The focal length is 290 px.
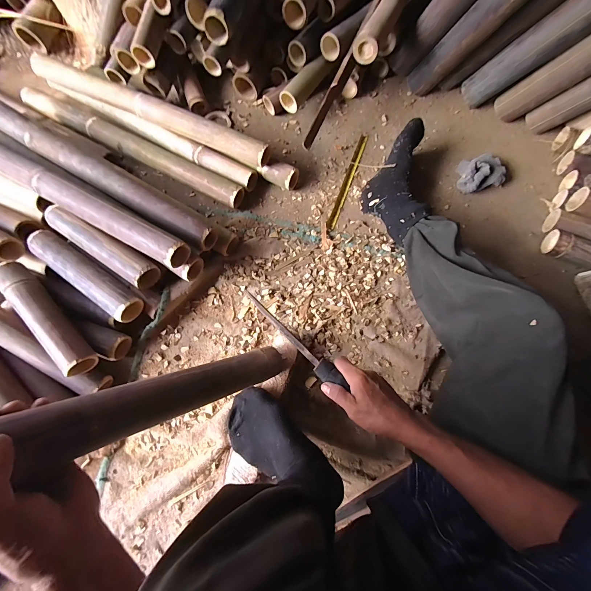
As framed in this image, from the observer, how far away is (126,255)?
0.569 metres

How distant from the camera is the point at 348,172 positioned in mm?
749

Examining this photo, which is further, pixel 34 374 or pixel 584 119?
pixel 584 119

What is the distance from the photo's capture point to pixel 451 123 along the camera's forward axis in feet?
2.620

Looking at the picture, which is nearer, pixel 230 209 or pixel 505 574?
pixel 505 574

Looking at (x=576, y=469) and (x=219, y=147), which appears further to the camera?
(x=219, y=147)

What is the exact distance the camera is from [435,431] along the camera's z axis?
0.385 meters

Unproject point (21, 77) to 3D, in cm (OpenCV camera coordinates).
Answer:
(-78.8, -62.9, 83.4)

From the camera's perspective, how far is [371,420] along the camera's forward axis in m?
0.409

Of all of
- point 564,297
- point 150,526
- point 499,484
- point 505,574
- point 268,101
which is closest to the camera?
point 505,574

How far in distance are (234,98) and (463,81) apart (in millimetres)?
624

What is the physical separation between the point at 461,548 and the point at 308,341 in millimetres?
387

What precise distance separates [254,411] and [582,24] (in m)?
0.985

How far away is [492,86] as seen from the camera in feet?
2.404

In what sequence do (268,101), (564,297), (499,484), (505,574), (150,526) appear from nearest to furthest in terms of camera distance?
(505,574), (499,484), (150,526), (564,297), (268,101)

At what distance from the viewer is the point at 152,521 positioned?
534 mm

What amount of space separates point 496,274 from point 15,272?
0.894 m

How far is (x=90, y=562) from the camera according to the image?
0.834 feet

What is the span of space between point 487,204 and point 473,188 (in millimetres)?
55

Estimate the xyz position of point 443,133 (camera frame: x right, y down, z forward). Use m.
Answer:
(0.402, -0.442, 0.788)

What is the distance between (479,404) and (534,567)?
18.3 cm

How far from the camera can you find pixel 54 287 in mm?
619

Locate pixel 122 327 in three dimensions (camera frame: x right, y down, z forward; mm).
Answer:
(-365, 68, 609)
